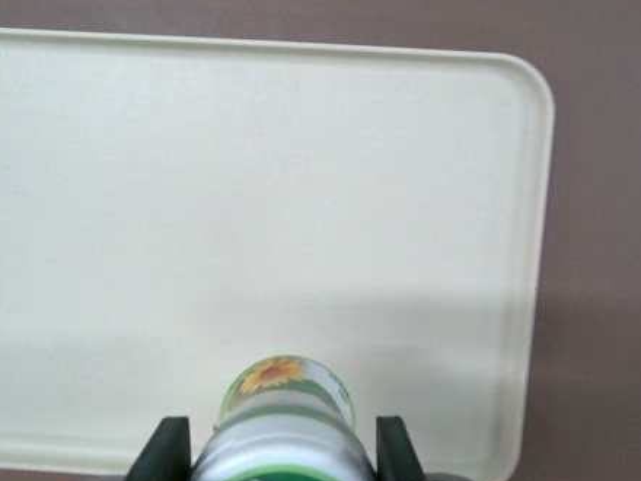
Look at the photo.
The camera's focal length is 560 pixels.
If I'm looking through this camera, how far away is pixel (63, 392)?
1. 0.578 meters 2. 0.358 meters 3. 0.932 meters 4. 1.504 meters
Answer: 2
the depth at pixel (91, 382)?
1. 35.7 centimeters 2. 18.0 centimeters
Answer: 1
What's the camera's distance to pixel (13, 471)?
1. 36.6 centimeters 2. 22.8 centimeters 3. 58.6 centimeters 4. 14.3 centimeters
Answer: 1
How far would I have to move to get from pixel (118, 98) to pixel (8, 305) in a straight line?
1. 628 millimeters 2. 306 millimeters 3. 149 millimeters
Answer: 3
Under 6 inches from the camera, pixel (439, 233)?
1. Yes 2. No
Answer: 2
